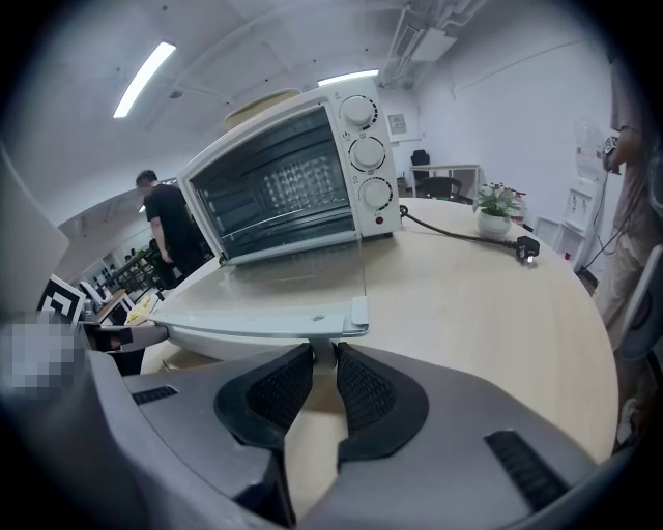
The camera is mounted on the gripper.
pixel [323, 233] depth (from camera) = 30.6 cm
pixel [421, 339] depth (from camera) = 12.1 cm
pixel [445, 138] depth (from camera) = 226.5 cm
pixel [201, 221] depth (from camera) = 29.1 cm
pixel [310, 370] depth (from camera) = 9.9 cm
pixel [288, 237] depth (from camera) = 34.7 cm
